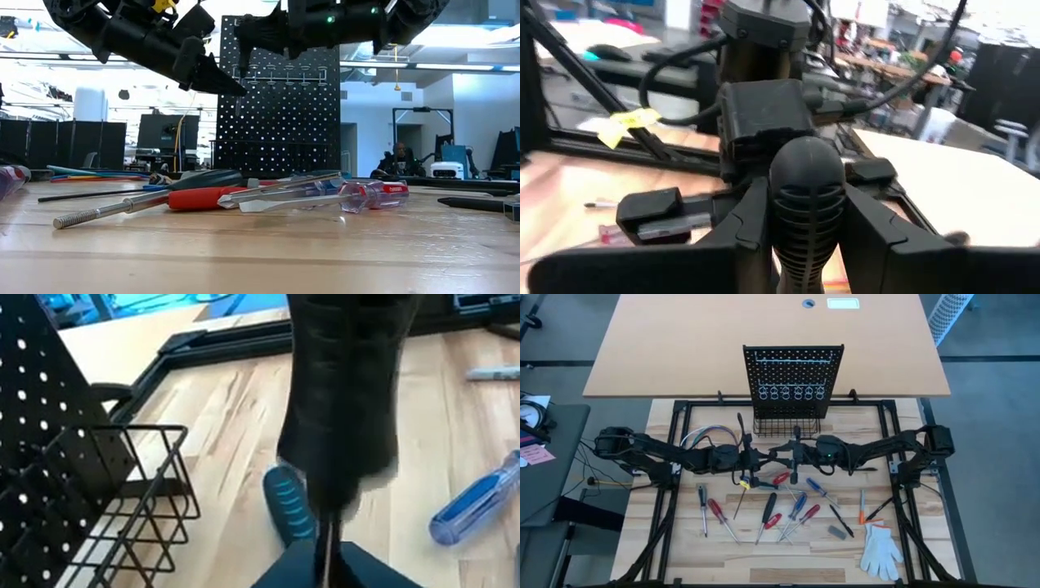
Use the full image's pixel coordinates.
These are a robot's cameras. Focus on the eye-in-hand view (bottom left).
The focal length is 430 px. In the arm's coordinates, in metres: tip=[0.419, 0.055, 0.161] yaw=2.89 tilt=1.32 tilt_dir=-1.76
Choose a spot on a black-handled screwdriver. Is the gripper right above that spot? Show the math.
Black-handled screwdriver: at (341, 363)
Spot straight below the gripper: (324, 562)
Offset right in the picture ≈ 0.013 m
Offset up in the picture ≈ -0.004 m
Picture right, in the arm's axes = (cos(yaw), sin(yaw)) = (cos(2.89), sin(2.89)) = (-0.969, 0.249)
Picture up, in the arm's axes = (-sin(yaw), cos(yaw)) = (-0.249, -0.969)
Move = offset right × picture right + offset up × picture up = 0.013 × (-0.969, 0.249) + (-0.004) × (-0.249, -0.969) = (-0.012, 0.007) m
Target = tip + move = (0.419, 0.055) + (-0.012, 0.007) = (0.407, 0.062) m
Distance to move = √((-0.012)² + 0.007²) = 0.014 m
Lined up (within 0.02 m)? 0.014 < 0.02, so yes
